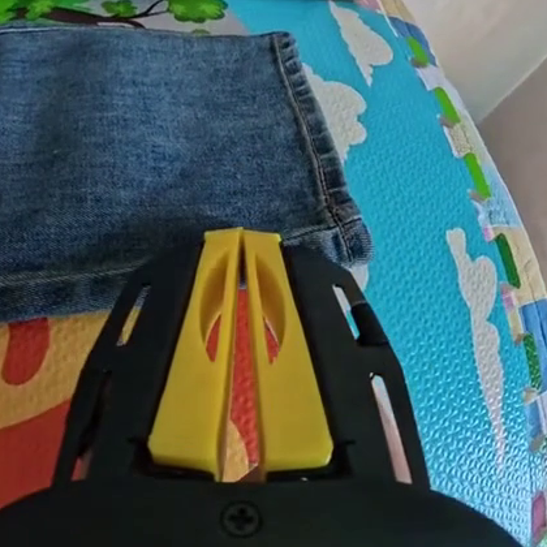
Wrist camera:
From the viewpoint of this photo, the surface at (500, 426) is 222 millimeters away.
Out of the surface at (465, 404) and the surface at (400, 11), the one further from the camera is the surface at (400, 11).
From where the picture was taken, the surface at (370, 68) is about 310 millimeters away.
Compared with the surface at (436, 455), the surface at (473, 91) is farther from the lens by 835 millimeters.
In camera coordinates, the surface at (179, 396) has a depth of 70 millimeters.
